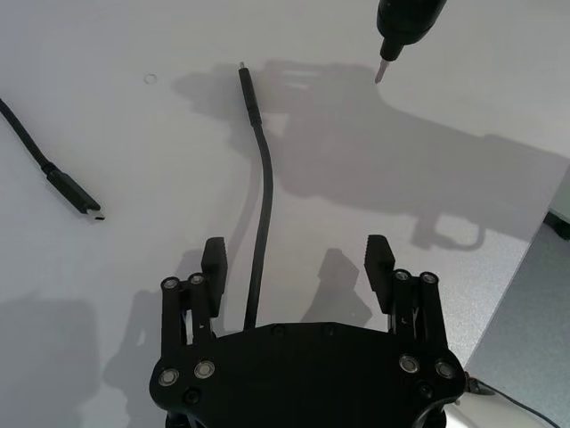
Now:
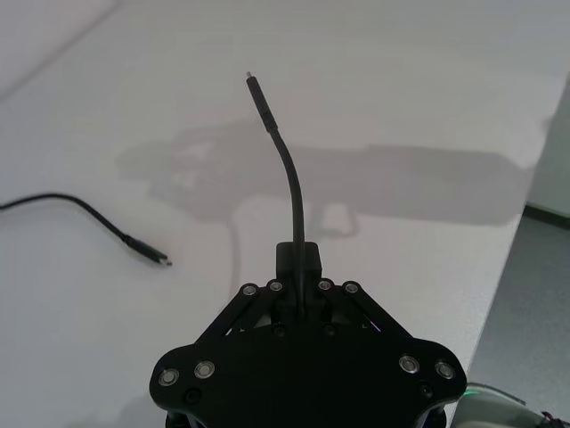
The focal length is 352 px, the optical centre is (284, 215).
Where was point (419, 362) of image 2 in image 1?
on the gripper
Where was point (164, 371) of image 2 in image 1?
on the gripper
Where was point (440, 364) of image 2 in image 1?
on the gripper
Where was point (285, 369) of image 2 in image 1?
on the gripper
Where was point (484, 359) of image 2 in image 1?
hidden
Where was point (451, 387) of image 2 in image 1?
on the gripper
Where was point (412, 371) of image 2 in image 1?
on the gripper
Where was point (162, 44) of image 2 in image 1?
out of view
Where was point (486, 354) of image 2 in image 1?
hidden
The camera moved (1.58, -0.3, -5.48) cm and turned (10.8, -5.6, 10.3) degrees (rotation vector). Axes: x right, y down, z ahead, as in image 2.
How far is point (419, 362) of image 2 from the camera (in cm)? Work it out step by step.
In image 1: it moves with the camera, so can't triangulate
Estimated depth ≈ 10.3 cm
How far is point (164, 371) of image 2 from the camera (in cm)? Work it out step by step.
In image 1: it moves with the camera, so can't triangulate
Estimated depth ≈ 10.2 cm
